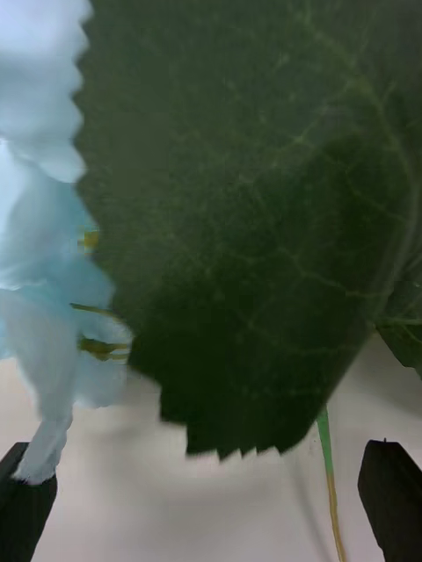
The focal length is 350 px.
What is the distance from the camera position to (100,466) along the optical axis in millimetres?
139

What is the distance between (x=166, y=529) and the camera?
142mm

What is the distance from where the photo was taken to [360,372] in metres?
0.135

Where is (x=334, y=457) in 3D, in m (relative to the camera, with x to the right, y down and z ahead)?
(0.051, 0.072, 0.140)

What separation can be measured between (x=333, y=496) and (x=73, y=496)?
10.7cm

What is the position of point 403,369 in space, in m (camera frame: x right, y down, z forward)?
(0.077, 0.035, 0.136)

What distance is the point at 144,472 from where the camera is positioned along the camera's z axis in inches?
5.48

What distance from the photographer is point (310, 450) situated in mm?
139

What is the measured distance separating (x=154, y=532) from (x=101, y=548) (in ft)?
0.076

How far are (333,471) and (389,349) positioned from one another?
5.6 cm

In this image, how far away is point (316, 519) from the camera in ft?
0.469

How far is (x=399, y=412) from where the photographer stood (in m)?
0.138

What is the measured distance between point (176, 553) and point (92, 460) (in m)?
0.054

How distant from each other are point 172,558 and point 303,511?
0.059 meters

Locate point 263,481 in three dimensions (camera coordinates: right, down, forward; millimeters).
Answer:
(22, 83, 140)

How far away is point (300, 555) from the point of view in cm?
14.5

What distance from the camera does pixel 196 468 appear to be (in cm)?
13.9
